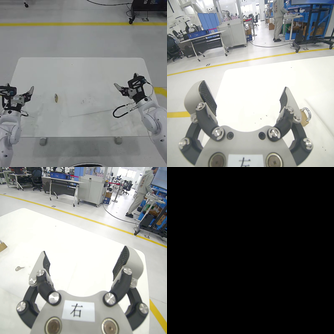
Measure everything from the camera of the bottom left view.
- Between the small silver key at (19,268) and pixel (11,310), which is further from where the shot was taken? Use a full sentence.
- Of pixel (11,310) and the small silver key at (19,268), the one sitting further away is the small silver key at (19,268).
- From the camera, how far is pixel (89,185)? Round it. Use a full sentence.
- Relative to the camera, pixel (89,185) sits at a depth of 245 cm.
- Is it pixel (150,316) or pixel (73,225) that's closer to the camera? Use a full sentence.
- Of pixel (73,225) and pixel (150,316), the one nearer the lens is pixel (73,225).
